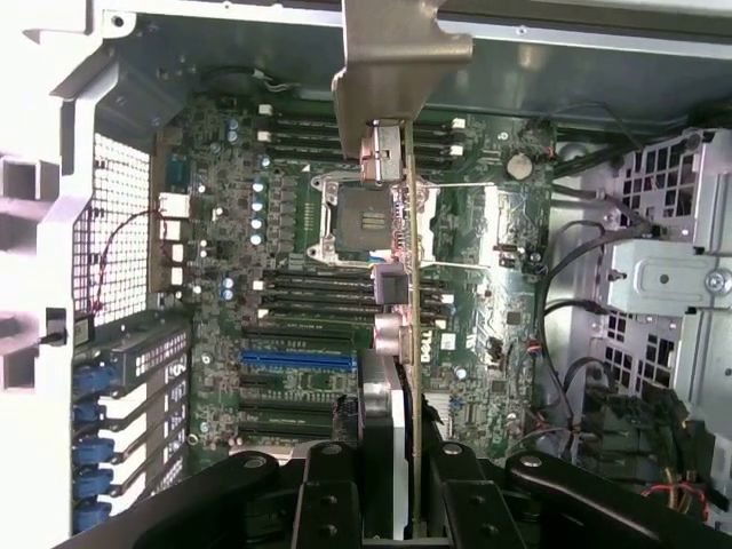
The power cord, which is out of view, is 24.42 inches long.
Prompt: the depth at the spot at pixel (206, 368)? Measure in cm. Digits only.
Response: 37.1

Prompt: If you stretched a string from the spot at pixel (729, 248) straight to the green motherboard @ (230, 287), how long would it be? Measure in cm. Digits only.
Response: 35.1

Prompt: From the camera, how far is the point @ (675, 276)? Measure in cm. Digits only.
Response: 28.7

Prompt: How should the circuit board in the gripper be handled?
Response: By its edges, without bending it

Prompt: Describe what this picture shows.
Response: A gripper holds a circuit board with a metal bracket, seen edge-on, above the inside of an open computer case.

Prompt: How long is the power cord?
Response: 24.42 inches

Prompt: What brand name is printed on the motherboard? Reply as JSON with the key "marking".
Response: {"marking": "DELL"}

Prompt: How much is the distance from the spot at pixel (470, 284) to the spot at pixel (725, 347)? Measure in cm. Digits only.
Response: 17.3

